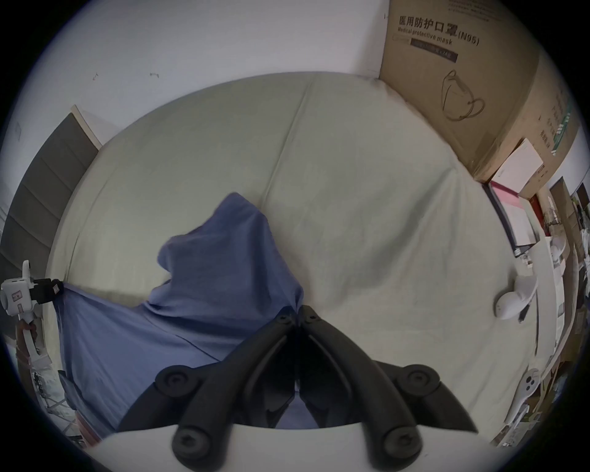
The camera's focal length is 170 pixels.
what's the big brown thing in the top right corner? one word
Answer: box
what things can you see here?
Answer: there's a blue piece of clothing on a pale green covered surface, black gripper jaws, another gripper at the left, a cardboard box, a notebook and some white objects on the right.
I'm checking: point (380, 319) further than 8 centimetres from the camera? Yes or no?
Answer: Yes
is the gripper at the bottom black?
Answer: yes, it's black
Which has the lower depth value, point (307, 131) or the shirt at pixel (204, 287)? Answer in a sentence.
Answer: The shirt at pixel (204, 287) is nearer the lens.
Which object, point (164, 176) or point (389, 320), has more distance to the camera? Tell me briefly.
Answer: Point (164, 176), I'd say.
